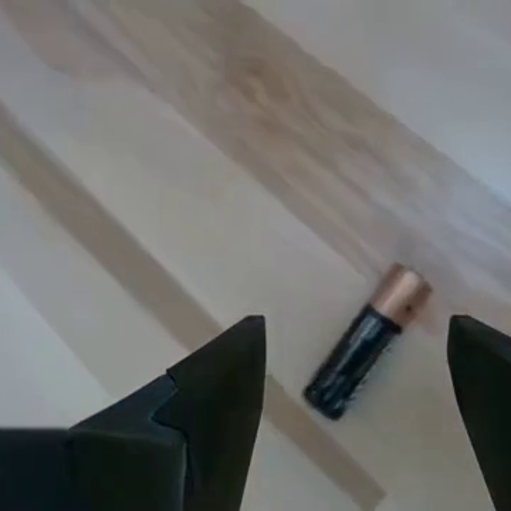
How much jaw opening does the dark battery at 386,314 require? roughly 0.012m
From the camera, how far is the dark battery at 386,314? roughly 0.137m
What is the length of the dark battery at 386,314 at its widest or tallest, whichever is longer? roughly 0.051m
